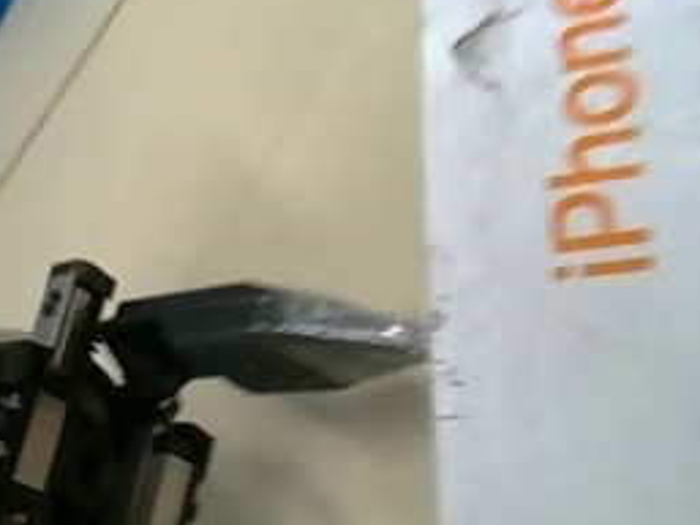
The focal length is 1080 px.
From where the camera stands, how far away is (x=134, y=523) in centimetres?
22.2

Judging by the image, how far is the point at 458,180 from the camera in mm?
91

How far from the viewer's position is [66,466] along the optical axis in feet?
0.70

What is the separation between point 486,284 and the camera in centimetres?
8.6

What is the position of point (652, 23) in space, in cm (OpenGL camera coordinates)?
(2.3, 1.8, -9.1)

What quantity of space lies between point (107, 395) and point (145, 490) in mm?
22

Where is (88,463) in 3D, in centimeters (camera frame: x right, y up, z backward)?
(-5.5, -4.2, -21.9)

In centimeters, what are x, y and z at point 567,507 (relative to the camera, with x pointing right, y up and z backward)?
(1.5, -1.7, -7.5)

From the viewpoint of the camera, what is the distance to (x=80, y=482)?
216 mm

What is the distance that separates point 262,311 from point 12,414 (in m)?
0.05

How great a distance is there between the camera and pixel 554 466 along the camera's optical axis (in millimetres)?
76

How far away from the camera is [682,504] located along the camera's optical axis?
0.243 ft

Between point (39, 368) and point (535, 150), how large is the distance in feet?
0.47

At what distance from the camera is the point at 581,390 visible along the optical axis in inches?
3.12

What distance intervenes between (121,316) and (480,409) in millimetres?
166

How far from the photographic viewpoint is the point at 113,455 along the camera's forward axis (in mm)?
226
